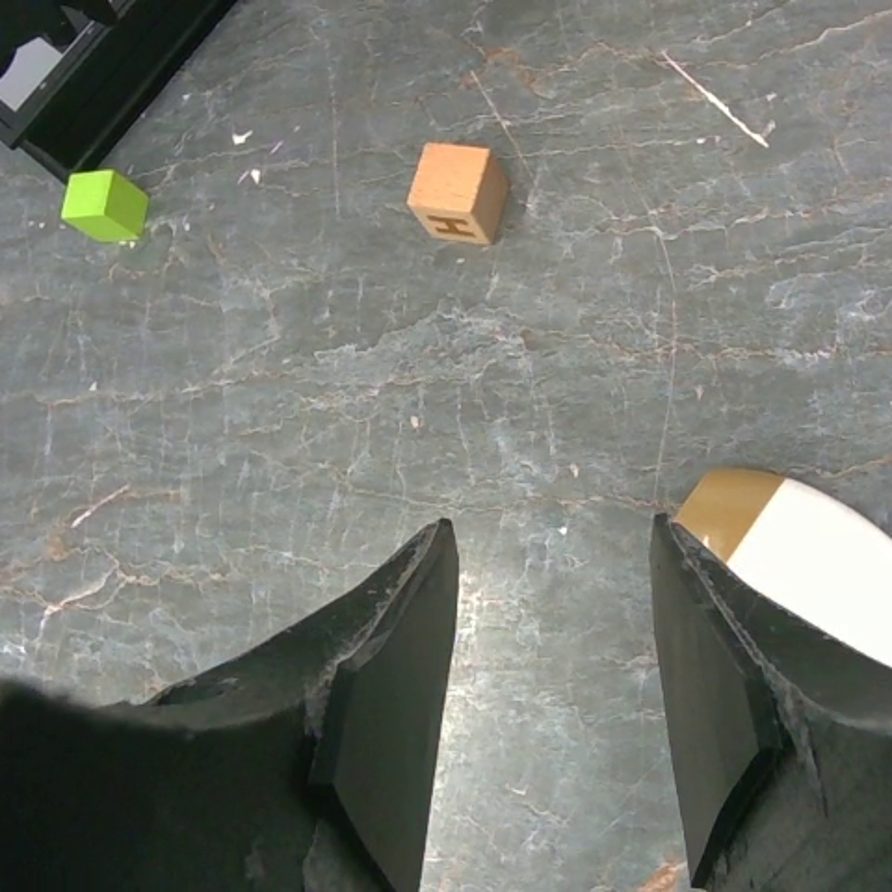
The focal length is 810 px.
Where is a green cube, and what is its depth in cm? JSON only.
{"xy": [108, 203], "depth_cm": 37.7}
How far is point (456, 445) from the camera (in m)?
0.333
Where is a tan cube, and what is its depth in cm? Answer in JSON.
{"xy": [458, 184], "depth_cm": 32.8}
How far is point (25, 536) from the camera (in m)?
0.371
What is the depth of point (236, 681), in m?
0.076
